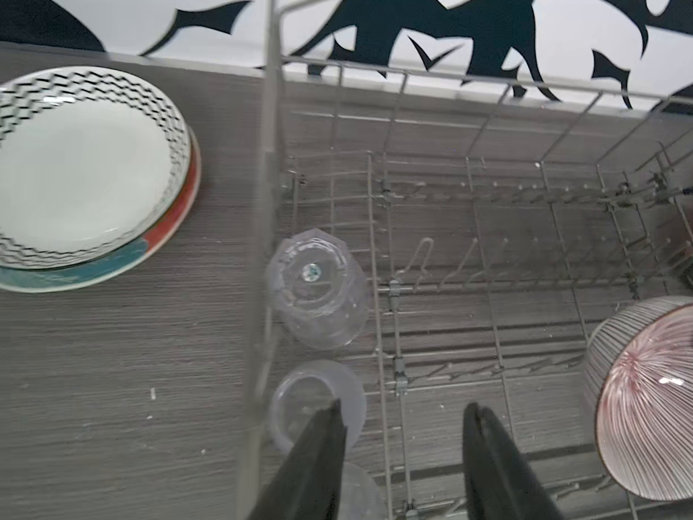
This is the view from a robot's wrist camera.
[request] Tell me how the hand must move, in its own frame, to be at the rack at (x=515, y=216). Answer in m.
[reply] 0.162 m right, then 0.139 m down, then 0.395 m forward
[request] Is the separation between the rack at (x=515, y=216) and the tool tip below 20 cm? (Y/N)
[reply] N
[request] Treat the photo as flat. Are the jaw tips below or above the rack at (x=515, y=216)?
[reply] below
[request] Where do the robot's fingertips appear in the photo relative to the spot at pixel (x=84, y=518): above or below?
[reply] above
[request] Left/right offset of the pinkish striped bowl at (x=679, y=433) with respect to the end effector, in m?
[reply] 0.182 m right
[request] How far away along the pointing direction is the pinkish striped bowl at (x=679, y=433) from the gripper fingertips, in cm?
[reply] 9.4 cm
